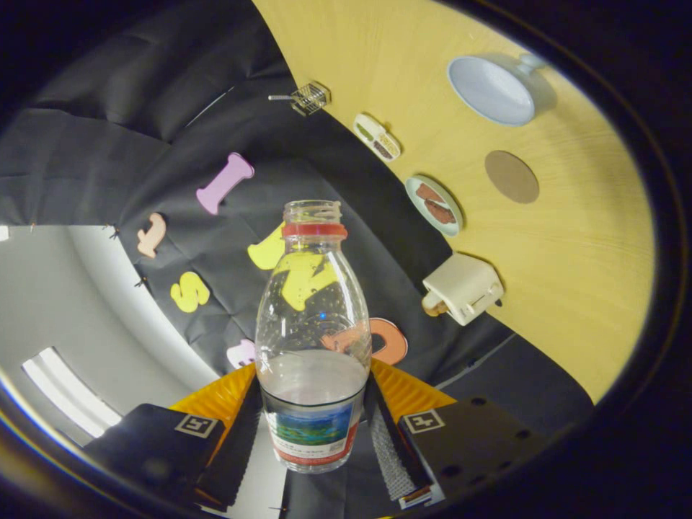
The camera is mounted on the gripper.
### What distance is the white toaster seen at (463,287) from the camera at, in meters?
0.514 meters

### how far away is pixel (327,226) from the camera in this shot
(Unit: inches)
3.9 inches

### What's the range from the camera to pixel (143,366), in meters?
1.169 meters

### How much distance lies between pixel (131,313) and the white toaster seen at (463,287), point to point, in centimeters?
207.3 centimeters

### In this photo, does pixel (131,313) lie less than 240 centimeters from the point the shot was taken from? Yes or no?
yes

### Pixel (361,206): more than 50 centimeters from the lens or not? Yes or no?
yes

